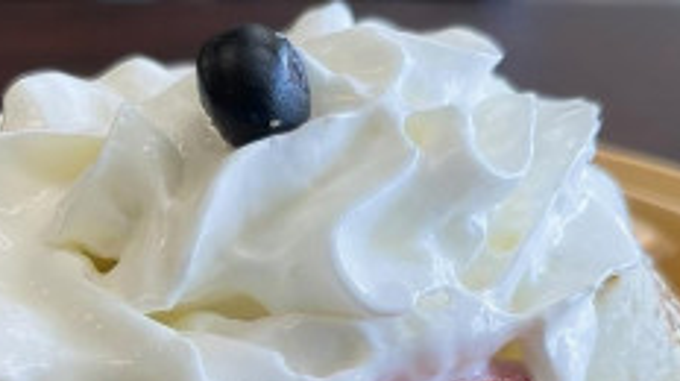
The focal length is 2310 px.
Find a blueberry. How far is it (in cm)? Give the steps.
Pixel: (253, 83)
Endpoints: (221, 36), (282, 130)
Size in pixels = √((282 − 221)² + (130 − 36)²) = 112 px
Physical size ≈ 1.3 cm
Distance from the camera = focal length × physical size / size in pixels = 2310 × 1.3 / 112 = 26.8 cm
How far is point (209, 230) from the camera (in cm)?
26.0
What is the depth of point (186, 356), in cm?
25.3
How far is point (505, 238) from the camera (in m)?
0.27
